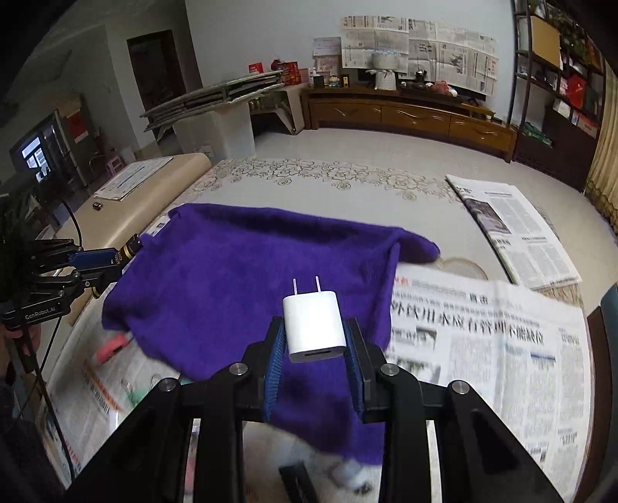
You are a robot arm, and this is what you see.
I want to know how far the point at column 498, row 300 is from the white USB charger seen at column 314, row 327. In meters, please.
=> 0.237
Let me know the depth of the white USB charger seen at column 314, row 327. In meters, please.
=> 0.102
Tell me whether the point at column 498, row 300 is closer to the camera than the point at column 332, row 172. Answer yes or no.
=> Yes.
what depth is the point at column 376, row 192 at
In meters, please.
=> 0.370
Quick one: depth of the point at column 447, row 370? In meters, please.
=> 0.178
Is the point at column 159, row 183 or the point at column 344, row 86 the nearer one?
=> point at column 159, row 183
